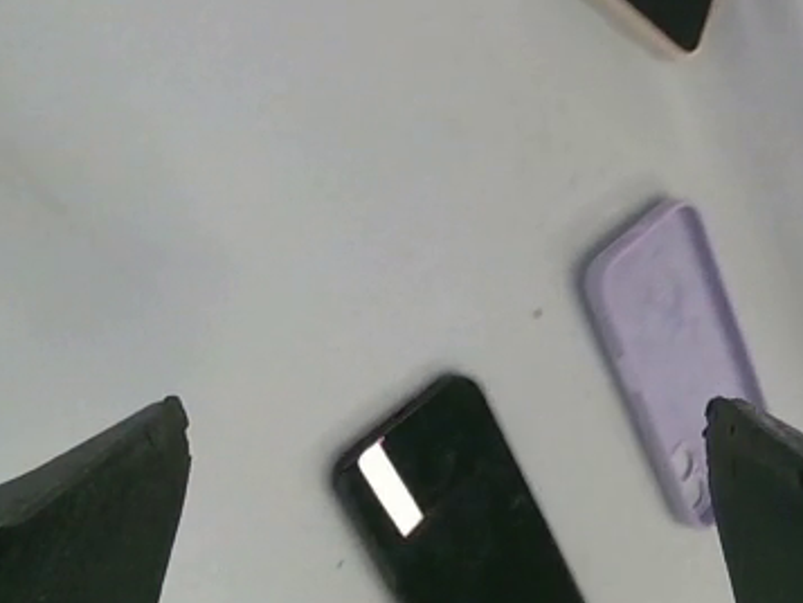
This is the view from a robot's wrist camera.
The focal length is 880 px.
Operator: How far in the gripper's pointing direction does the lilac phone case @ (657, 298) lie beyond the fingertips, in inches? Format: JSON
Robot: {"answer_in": 7.2}
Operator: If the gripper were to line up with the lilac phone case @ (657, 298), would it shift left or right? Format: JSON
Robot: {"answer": "right"}
